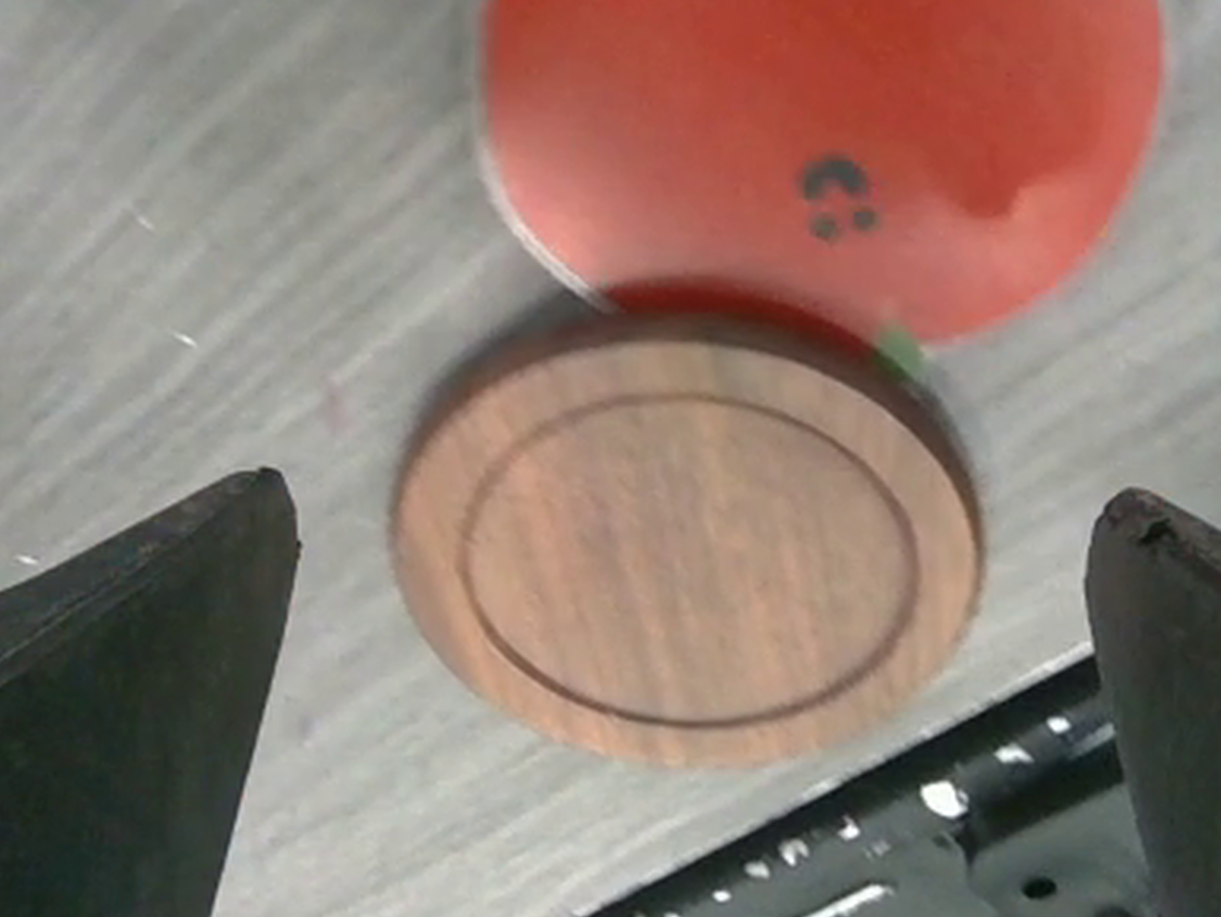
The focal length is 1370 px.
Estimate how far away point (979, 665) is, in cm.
22.7
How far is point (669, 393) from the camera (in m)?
0.19
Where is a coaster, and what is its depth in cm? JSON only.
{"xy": [684, 513], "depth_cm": 20.3}
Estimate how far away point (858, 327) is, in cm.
19.1
